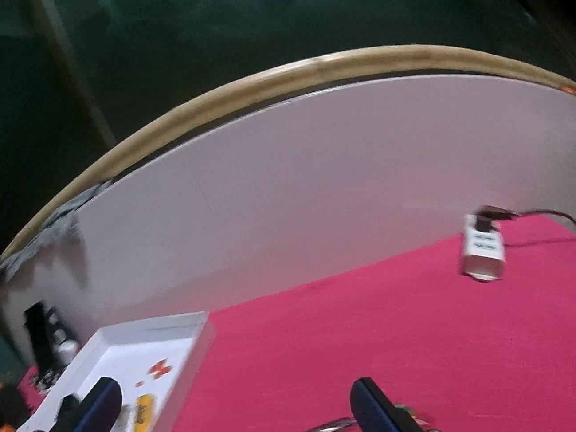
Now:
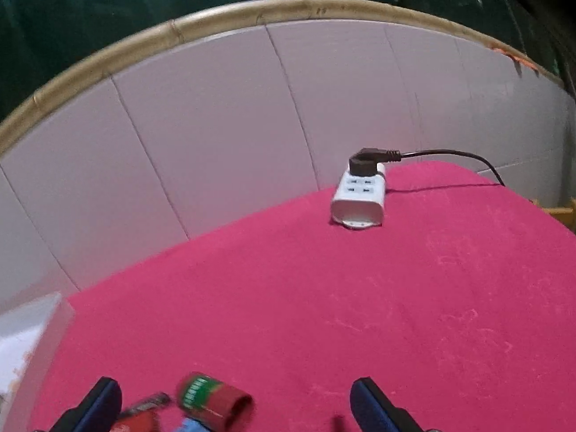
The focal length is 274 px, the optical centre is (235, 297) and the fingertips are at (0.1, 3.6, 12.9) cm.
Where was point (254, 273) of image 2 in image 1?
[405, 315]
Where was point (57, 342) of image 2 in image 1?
[202, 361]
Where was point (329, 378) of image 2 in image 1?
[478, 406]
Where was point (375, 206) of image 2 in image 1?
[499, 262]
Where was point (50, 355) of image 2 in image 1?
[193, 373]
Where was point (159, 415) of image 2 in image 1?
out of view
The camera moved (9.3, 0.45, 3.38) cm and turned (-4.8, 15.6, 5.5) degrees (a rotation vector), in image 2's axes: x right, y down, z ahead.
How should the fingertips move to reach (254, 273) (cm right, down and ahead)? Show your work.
Match in image 1: (405, 315)
Lens distortion: too large to triangulate
Depth ≈ 25.3 cm
Right of the camera = (x - centre x) · depth / focal length = (254 - 235) · 25.3 / 274 = 1.8 cm
Down from the camera = (y - centre y) · depth / focal length = (273 - 297) · 25.3 / 274 = -2.2 cm
Offset = (right, down, depth) - fingertips = (1.8, -2.2, 25.3) - (0.1, 3.6, 12.9) = (1.7, -5.8, 12.4) cm
Between the fingers? no
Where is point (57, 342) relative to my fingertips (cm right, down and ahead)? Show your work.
Match in image 1: (202, 361)
Lens distortion: too large to triangulate
Depth ≈ 27.8 cm
Right of the camera ≈ -21.7 cm
Down from the camera ≈ 5.5 cm
Offset = (right, down, depth) - fingertips = (-21.7, 5.5, 27.8) - (0.1, 3.6, 12.9) = (-21.8, 1.9, 14.9) cm
Between the fingers? no
